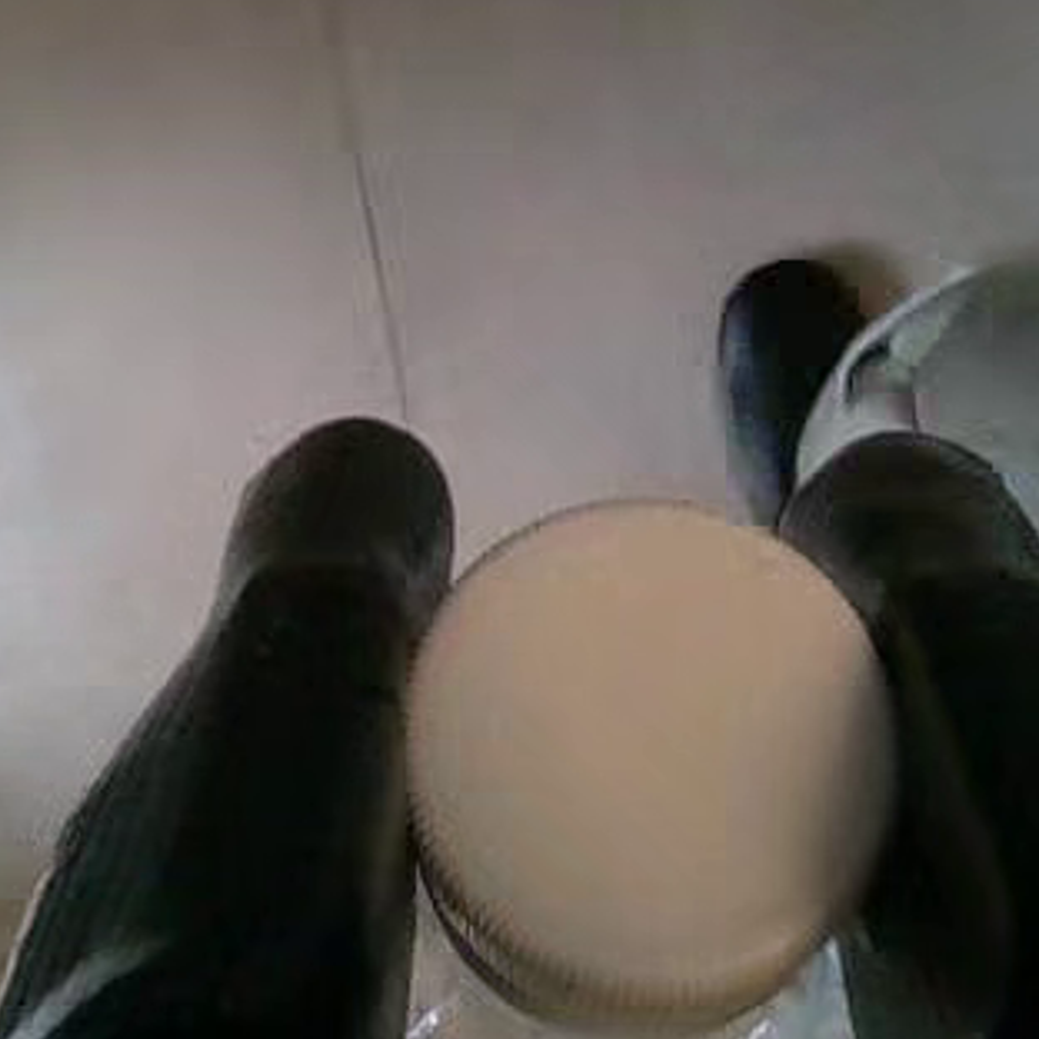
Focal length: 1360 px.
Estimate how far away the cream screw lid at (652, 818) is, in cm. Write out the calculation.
True span ≈ 2.9 cm
Opposite edges: (652, 504), (652, 1030)
Apparent span = 1030 - 504 = 526 px
Depth = focal length * true span / apparent span = 1360 * 2.9 / 526 = 7.5 cm
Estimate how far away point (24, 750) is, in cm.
70.5
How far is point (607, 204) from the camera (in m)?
0.636
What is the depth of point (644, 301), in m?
0.640
